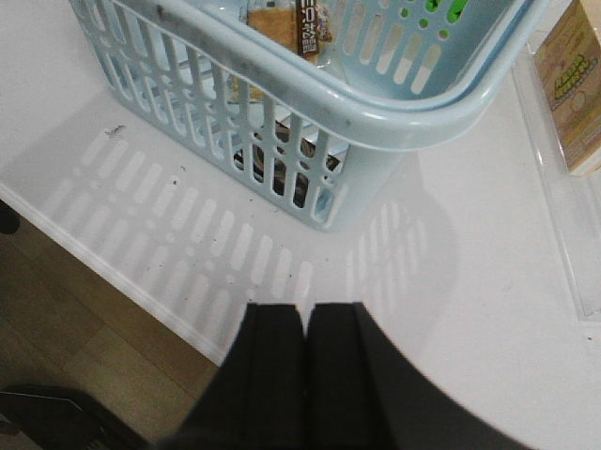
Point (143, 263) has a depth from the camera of thirty-six centimetres.
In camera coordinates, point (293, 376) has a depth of eight centimetres.
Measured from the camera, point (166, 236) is thirty-seven centimetres away.
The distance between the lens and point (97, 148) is forty centimetres.
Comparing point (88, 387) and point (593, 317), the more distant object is point (88, 387).
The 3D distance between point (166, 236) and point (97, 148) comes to ten centimetres.
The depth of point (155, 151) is forty centimetres.
